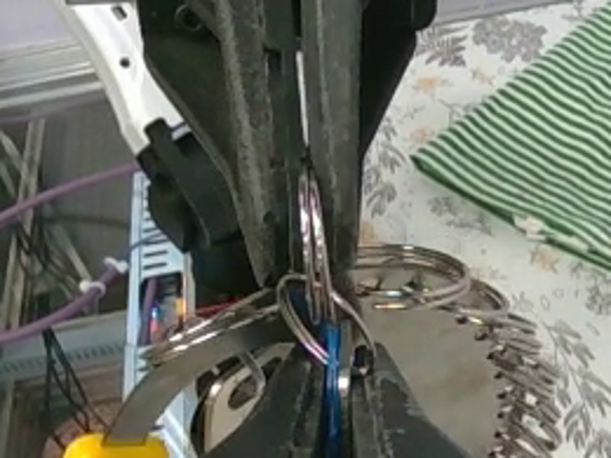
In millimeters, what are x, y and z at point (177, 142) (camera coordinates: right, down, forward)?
(-69, -47, 501)

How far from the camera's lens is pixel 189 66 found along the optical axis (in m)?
0.17

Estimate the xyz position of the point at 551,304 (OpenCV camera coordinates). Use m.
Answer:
(0.153, 0.047, 0.568)

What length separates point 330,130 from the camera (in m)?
0.13

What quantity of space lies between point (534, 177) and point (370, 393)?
529 millimetres

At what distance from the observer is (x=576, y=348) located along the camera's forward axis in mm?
544

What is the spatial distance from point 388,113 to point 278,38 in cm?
58.4

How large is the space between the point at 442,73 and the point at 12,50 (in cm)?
38.4

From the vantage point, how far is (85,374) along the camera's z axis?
597mm

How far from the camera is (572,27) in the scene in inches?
28.85

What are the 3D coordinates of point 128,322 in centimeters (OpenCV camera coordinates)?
(-11.8, 6.3, 61.8)

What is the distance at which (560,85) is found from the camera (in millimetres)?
678

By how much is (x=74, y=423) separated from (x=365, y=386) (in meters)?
0.49

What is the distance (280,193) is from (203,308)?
49.2cm

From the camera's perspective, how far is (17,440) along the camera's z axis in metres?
0.57

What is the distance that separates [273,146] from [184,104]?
44 millimetres

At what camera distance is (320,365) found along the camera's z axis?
0.13 m

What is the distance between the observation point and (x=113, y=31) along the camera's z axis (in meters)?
0.49
